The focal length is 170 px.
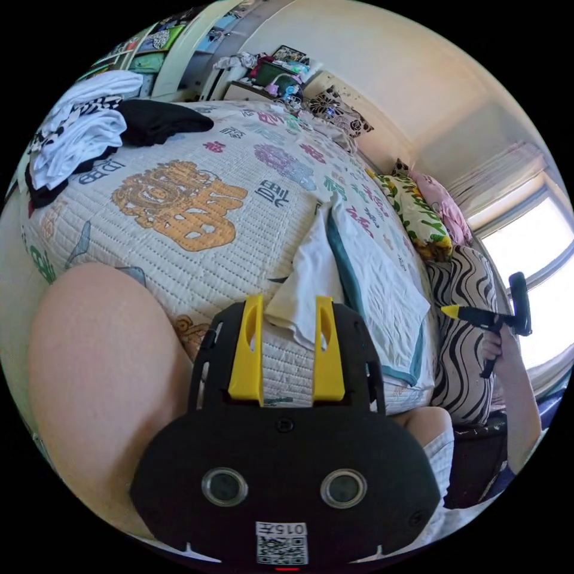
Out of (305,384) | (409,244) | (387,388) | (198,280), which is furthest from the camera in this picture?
(409,244)

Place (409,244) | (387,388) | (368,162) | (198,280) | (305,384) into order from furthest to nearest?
(368,162)
(409,244)
(387,388)
(305,384)
(198,280)

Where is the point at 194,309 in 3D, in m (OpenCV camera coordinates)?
(-0.104, 0.018, 0.165)

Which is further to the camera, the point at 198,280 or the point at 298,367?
the point at 298,367

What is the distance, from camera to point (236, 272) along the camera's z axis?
8.42 inches

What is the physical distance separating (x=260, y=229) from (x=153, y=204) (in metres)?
0.18

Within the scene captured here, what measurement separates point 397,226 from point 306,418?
1.27 m

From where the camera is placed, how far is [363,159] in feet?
5.09

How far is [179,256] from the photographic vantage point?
0.17 metres

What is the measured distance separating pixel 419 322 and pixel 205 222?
0.77 m

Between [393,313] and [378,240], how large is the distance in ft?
0.92

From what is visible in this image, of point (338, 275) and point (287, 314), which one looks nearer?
point (287, 314)

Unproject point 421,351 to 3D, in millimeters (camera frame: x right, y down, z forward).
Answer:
(483, 216, 484)

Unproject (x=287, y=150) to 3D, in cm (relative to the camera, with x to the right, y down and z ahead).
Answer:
(-0.9, -51.0, 47.5)

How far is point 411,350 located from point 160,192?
71.9 cm

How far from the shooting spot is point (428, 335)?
2.066 ft

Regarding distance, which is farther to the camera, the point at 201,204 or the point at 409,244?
the point at 409,244

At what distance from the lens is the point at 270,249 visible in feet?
0.88

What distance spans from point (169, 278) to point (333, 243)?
317 millimetres

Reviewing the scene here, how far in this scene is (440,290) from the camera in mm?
959

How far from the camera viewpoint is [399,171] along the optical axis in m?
1.51

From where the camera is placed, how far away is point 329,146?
931mm

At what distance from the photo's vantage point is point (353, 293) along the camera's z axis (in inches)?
12.84
